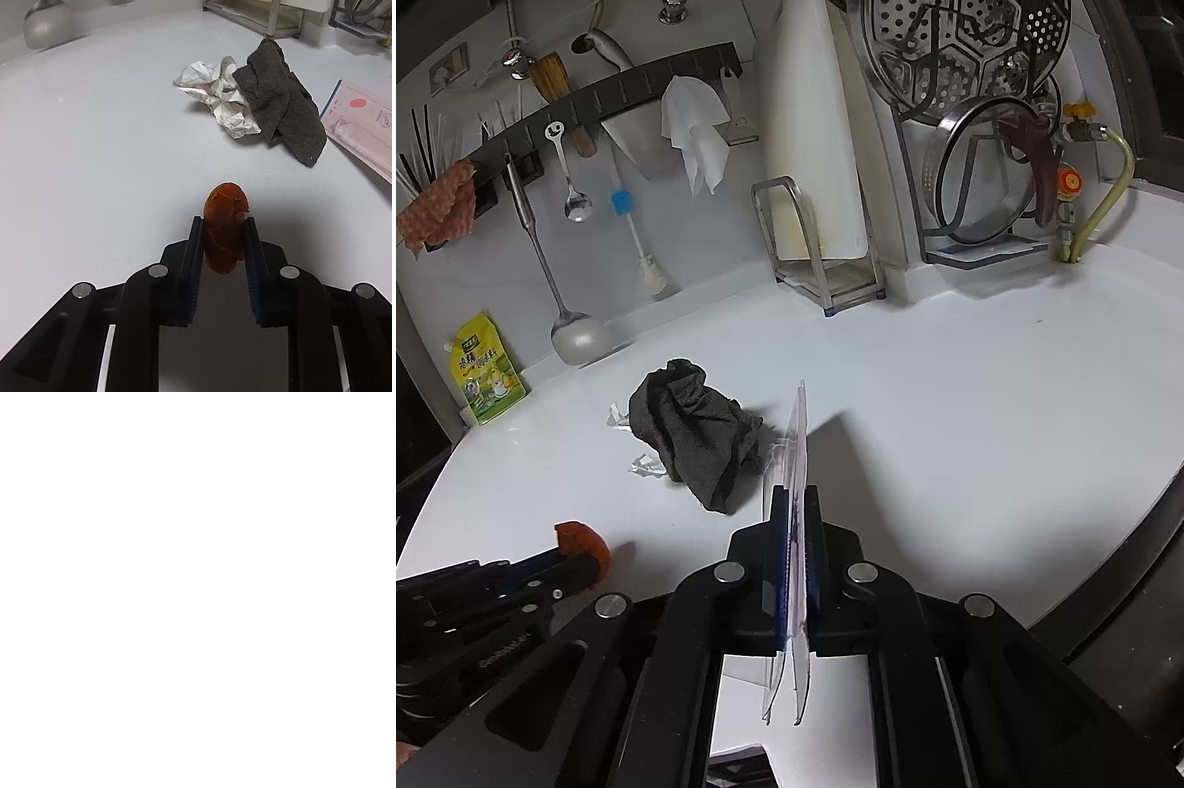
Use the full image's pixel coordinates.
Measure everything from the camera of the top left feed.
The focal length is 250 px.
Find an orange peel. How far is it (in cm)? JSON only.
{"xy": [226, 233], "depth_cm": 11.5}
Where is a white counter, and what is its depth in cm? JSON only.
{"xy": [61, 174], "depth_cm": 16.6}
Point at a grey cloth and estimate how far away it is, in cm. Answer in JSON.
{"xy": [281, 105], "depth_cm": 16.5}
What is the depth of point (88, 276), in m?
0.119
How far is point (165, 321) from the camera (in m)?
0.066
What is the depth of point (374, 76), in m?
0.349
